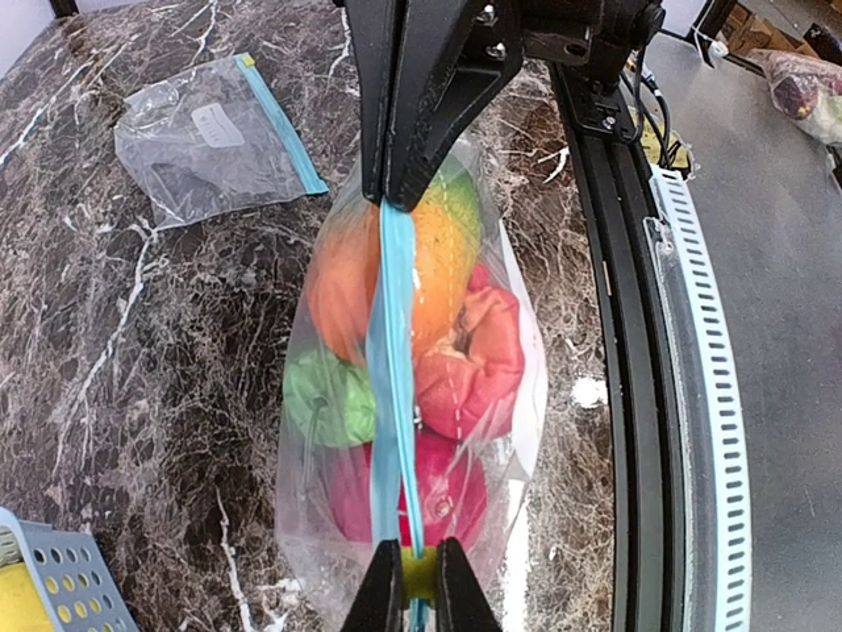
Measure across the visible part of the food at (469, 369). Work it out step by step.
True size ≈ 5.9 cm
Edges: (454, 437), (489, 281)
Size in pixels = sqrt((489 - 454)^2 + (437 - 281)^2) = 160 px
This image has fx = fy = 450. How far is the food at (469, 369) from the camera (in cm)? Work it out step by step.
Depth = focal length * true size / size in pixels = 450 * 5.9 / 160 = 16.6 cm
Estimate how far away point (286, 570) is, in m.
0.218
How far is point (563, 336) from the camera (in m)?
0.293
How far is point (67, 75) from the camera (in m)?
0.367
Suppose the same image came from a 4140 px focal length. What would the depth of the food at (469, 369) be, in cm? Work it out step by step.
Depth = focal length * true size / size in pixels = 4140 * 5.9 / 160 = 152.7 cm
